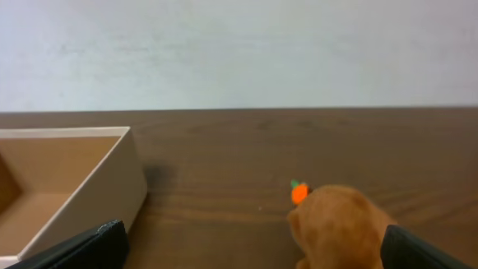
Distance, please: fingertips to the box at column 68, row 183.
approximately 14.2 inches
Which way is the brown plush toy, left or right of the gripper jaws?
right
How far forward, along the gripper's axis, is the brown plush toy from the tips of the jaws?
approximately 3.8 inches
